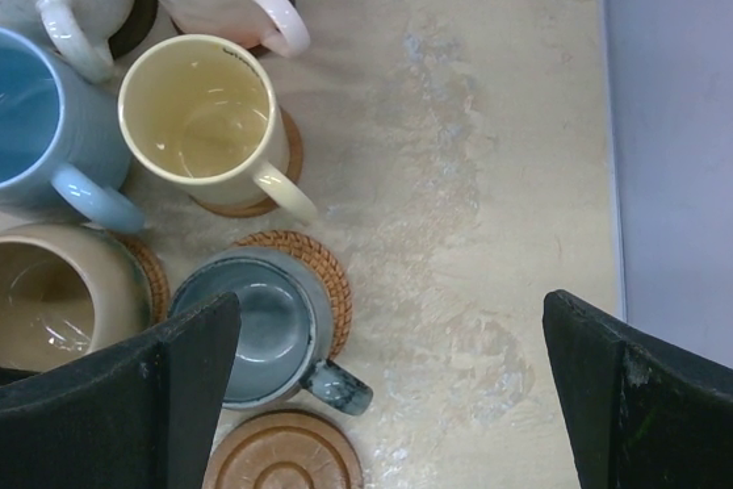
> A gripper sweeps horizontally across the image from the right edge to the left edge. Which does it pass first, the blue cup at <51, 150> or the grey-blue cup at <285, 304>?
A. the grey-blue cup
B. the blue cup
A
> After mirroring the image horizontally, which of the two has the smaller x coordinate, the grey-blue cup at <285, 304> or the blue cup at <51, 150>?
A. the blue cup
B. the grey-blue cup
B
